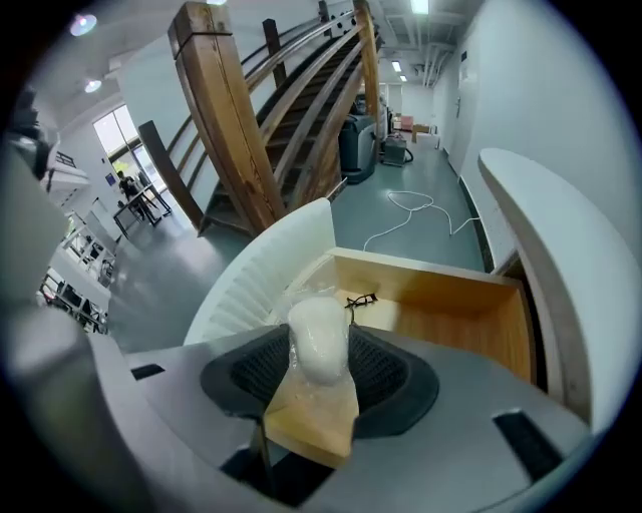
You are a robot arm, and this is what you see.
(1) Would you say the point at 415,158 sits under 100 centimetres away from the camera?
Solution: no
(2) Distance, the point at 264,248 to the point at 339,354 in cm? Write numbers in words.
Solution: eleven centimetres
(3) Tell which is farther away: the point at 361,131 or the open drawer at 430,273.
Solution: the point at 361,131
(4) Where along the depth axis is the point at 339,354, counting from the camera in cm? Write numbers in words.
Solution: nine centimetres
(5) For this image, determine the depth of the point at 181,241. (Unit: cm) Write numbers in words.
Solution: one hundred fifty-one centimetres
(6) What depth does the camera see the point at 264,248 at in cm? Write numbers in words.
Solution: fourteen centimetres
